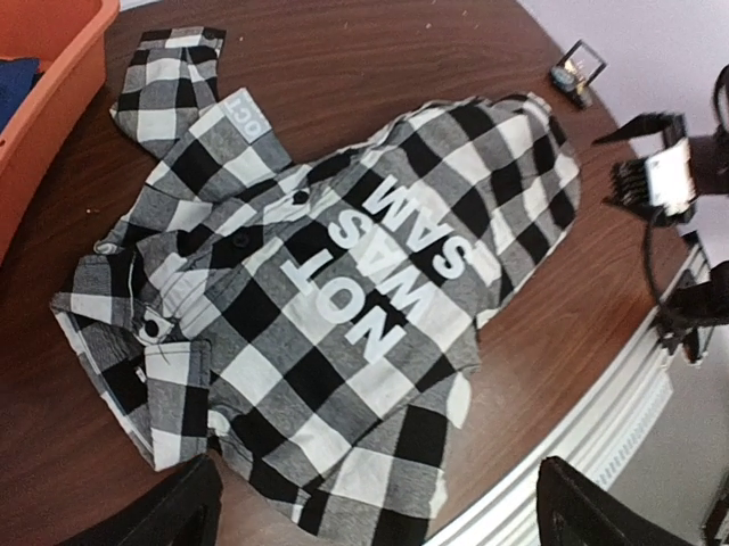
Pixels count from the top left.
Question: Left or right of the gripper: the fabric at [275, 307]?
Answer: left

Question: how far do the fingers have to go forward to get to the fabric at [275, 307]
(Unit: inches) A rough figure will do. Don't use digits.
Answer: seven inches

Question: Left or right of the gripper: the orange bin at [76, 61]?
Answer: left

Question: Estimate the vertical offset, in the end effector's frame, from the end-effector axis to the orange bin at [76, 61]. (Unit: inches) A rough figure will do. Don't use digits.
Answer: up by six inches

Question: How far would my fingertips travel in a straight line to get to the white lettering at [370, 324] in inches? A rough figure will do. Don't use digits.
Answer: eight inches

Question: Along the approach direction, how far must the gripper still advance to reach the orange bin at [76, 61] in inches? A rough figure will do. Don't use digits.
Answer: eight inches

